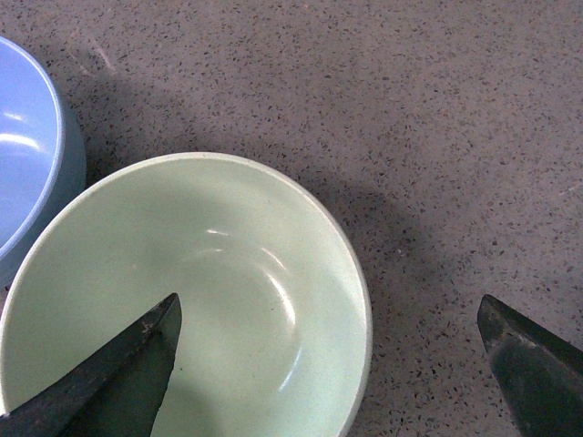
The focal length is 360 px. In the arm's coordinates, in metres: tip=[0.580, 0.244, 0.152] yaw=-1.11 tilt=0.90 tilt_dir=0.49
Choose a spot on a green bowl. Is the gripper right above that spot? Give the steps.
Green bowl: at (213, 228)
Where the gripper would land: (312, 329)
Error right in the image ≈ -0.048 m
Error up in the image ≈ 0.046 m
Image right, in the arm's axes = (cos(yaw), sin(yaw)) = (cos(-1.11), sin(-1.11)) = (0.445, -0.896)
Image up, in the arm's axes = (-sin(yaw), cos(yaw)) = (0.896, 0.445)
Move = error right × image right + error up × image up = -0.048 × (0.445, -0.896) + 0.046 × (0.896, 0.445) = (0.020, 0.063) m
New position = tip + move = (0.580, 0.244) + (0.020, 0.063) = (0.600, 0.307) m
Length of the move = √(0.020² + 0.063²) = 0.066 m
Lined up (within 0.02 m)? 0.066 ≥ 0.02, so no
